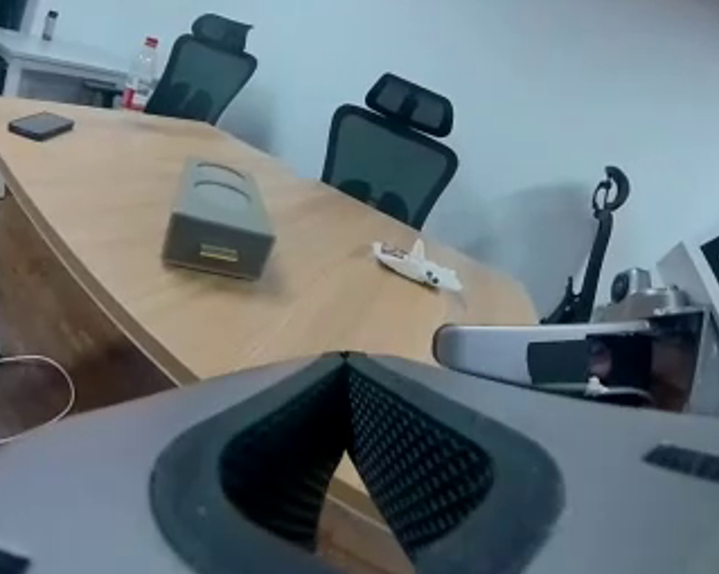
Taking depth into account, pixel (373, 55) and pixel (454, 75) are 45.2 cm apart.
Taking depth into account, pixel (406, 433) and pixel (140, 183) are 57.0 cm apart.
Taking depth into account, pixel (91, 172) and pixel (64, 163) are 4.8 cm apart.
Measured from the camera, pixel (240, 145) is 100.3 cm away.
